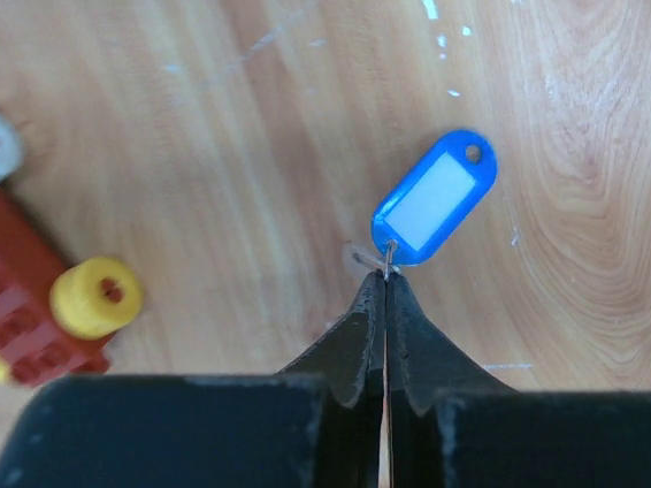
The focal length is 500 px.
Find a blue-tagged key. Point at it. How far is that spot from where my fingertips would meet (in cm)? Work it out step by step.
Where the fingertips would meet: pixel (387, 284), depth: about 14.9 cm
Blue-tagged key: pixel (435, 197), depth: about 15.3 cm
Forward = object depth - fingertip depth = 15.3 - 14.9 = 0.4 cm
Right of the fingertips: about 1.5 cm
Down from the fingertips: about -2.6 cm
Straight-line distance = sqrt(forward^2 + right^2 + down^2) = sqrt(0.4^2 + 1.5^2 + (-2.6)^2) = 3.0 cm
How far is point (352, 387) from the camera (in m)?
0.069
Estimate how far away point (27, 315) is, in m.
0.167
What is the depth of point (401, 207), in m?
0.154
